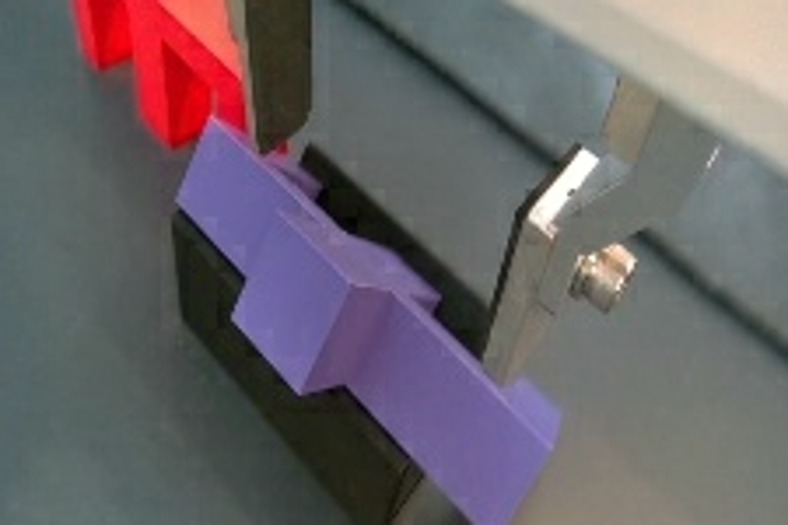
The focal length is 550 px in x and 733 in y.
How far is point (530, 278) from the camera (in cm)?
12.3
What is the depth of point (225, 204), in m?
0.213
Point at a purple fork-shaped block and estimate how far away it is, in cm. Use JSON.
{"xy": [330, 309], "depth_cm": 15.9}
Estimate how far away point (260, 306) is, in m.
0.168
